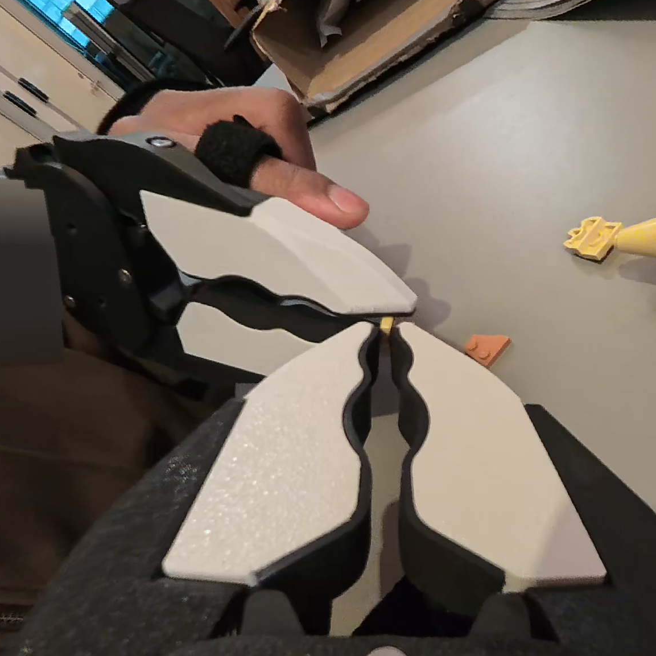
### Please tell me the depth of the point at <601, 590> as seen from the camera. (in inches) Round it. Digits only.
2

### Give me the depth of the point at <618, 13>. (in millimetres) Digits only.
235

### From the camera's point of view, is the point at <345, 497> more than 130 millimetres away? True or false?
False

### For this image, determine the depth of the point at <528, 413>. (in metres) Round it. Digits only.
0.09

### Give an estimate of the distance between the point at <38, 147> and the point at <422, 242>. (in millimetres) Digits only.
173

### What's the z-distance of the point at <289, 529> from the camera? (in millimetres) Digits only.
69

